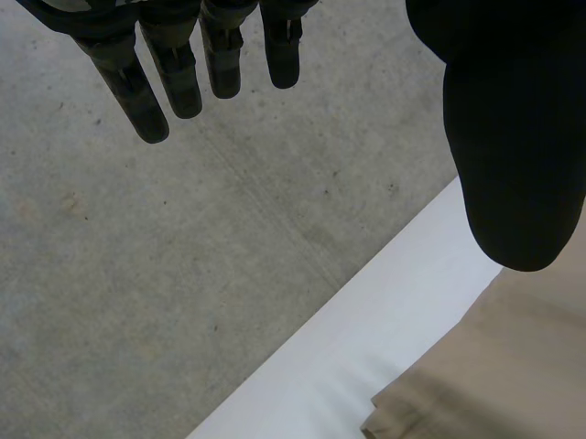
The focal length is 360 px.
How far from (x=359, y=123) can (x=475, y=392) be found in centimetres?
54.6

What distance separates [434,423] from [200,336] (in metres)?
0.430

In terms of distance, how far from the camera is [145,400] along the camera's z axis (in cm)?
57.4

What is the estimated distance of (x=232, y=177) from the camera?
2.083 feet

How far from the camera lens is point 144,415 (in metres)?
0.571

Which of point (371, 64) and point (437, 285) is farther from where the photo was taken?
point (371, 64)

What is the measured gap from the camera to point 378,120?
2.337 ft

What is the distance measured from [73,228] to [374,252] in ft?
1.710

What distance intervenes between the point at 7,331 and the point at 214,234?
0.338m

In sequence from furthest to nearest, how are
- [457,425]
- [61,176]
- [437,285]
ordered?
[61,176]
[437,285]
[457,425]

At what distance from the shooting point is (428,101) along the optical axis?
742 millimetres

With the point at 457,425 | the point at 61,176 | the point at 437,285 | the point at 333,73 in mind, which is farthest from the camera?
the point at 333,73

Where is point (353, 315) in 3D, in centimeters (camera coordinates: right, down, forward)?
(8.7, 13.4, 52.0)

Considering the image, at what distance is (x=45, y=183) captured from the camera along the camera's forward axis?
22.18 inches

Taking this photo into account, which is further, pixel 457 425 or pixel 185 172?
pixel 185 172

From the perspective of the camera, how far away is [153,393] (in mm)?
577

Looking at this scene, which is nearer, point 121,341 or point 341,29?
point 121,341

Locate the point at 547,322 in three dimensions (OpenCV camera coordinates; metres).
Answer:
(0.189, 0.075, 0.265)

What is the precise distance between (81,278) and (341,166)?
0.485 m

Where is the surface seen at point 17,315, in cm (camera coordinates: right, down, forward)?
(-42.0, 14.1, 54.1)

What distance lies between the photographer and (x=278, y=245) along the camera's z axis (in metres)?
0.645

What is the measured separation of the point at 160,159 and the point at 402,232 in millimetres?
457

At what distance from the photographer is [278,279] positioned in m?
0.640
